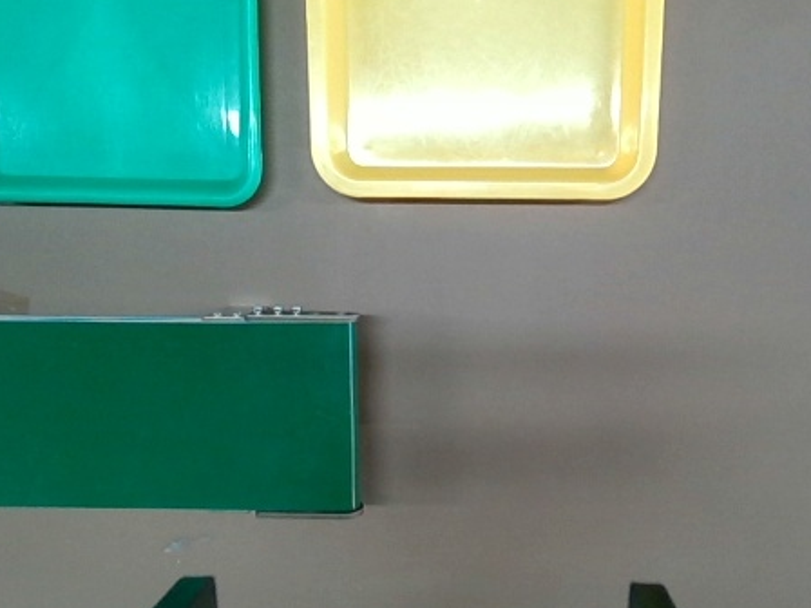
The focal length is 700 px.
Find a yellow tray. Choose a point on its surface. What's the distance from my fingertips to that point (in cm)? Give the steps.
Where the fingertips would meet: pixel (429, 599), depth ≈ 16.4 cm
Yellow tray: pixel (480, 180), depth ≈ 55.4 cm
Forward = object depth - fingertip depth = 55.4 - 16.4 = 39.0 cm
Right of the fingertips ≈ 1.5 cm
Down from the fingertips ≈ -19.0 cm
Total distance = √(forward² + right² + down²) = √(39.0² + 1.5² + (-19.0)²) = 43.4 cm
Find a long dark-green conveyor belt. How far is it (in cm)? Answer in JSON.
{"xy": [127, 415], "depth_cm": 53.2}
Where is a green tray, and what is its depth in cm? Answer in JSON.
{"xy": [100, 189], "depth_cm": 54.9}
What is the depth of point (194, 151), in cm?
56.2
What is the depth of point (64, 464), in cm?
53.9
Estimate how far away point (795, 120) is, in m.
0.552
